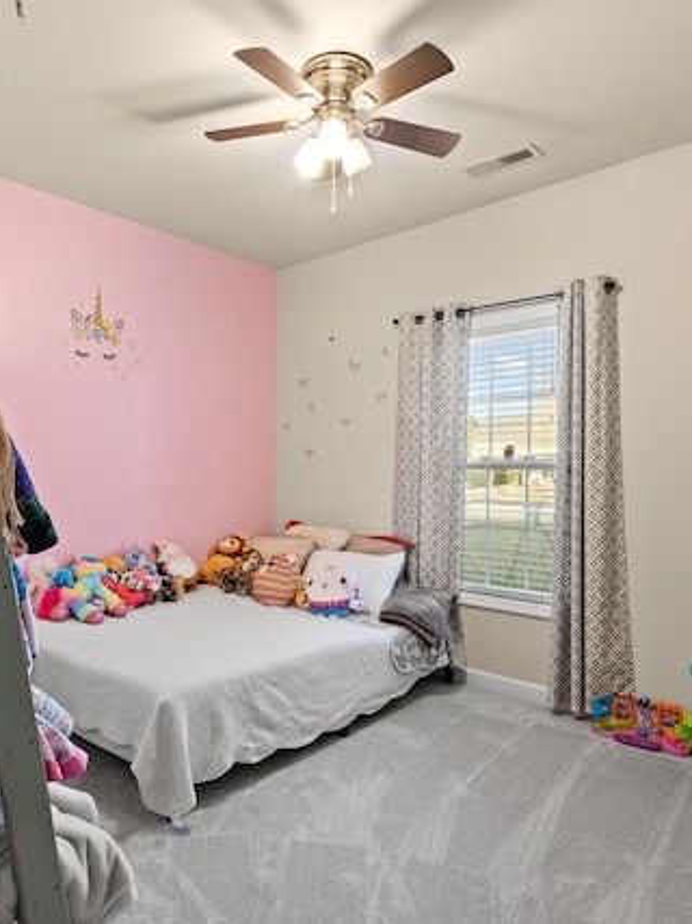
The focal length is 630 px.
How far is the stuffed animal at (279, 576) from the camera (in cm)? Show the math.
Opposite edges: (276, 552), (276, 606)
True size ~ 30.8 cm
Apparent size = 606 - 552 = 54 px
Distance from the camera = focal length * true size / apparent size = 630 * 30.8 / 54 = 359.3 cm
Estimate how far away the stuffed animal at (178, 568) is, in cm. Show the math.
Opposite edges: (160, 539), (190, 589)
True size ~ 34.8 cm
Apparent size = sqrt((190 - 160)**2 + (589 - 539)**2) = 58 px
Distance from the camera = focal length * true size / apparent size = 630 * 34.8 / 58 = 378.0 cm
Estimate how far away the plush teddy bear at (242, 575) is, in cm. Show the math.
Opposite edges: (251, 548), (232, 593)
True size ~ 29.0 cm
Apparent size = sqrt((251 - 232)**2 + (593 - 548)**2) = 49 px
Distance from the camera = focal length * true size / apparent size = 630 * 29.0 / 49 = 372.9 cm
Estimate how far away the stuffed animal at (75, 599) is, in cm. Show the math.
Opposite edges: (37, 611), (104, 611)
True size ~ 33.3 cm
Apparent size = 104 - 37 = 67 px
Distance from the camera = focal length * true size / apparent size = 630 * 33.3 / 67 = 313.1 cm
